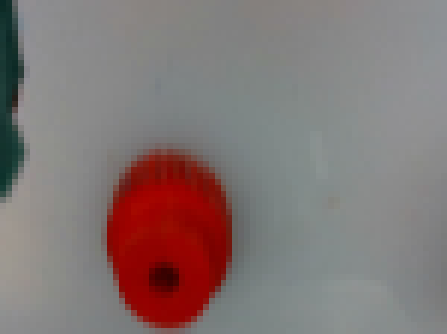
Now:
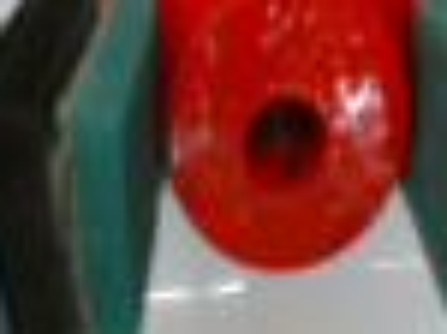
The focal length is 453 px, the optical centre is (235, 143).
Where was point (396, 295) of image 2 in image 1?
out of view
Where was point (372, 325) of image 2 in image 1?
out of view
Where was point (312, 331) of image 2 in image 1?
out of view
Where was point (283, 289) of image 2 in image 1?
out of view
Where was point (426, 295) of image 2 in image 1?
out of view
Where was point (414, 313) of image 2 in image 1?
out of view
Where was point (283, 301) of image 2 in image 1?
out of view
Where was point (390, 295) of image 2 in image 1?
out of view
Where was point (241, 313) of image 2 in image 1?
out of view
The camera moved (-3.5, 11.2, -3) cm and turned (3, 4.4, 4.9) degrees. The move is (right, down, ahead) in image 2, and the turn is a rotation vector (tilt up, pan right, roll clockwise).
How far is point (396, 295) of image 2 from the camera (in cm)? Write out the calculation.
In image 1: out of view, so can't triangulate
Estimated depth ~ 34.0 cm
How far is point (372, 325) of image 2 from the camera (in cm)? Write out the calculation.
In image 1: out of view, so can't triangulate
Estimated depth ~ 35.0 cm
